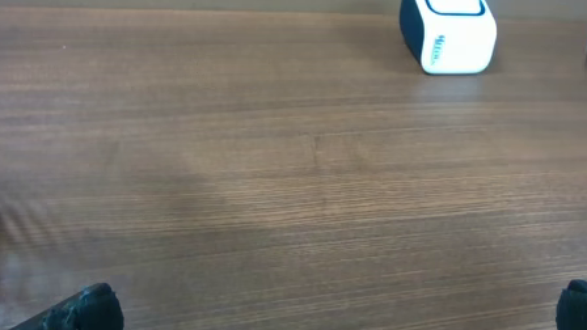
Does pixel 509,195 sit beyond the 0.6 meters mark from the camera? no
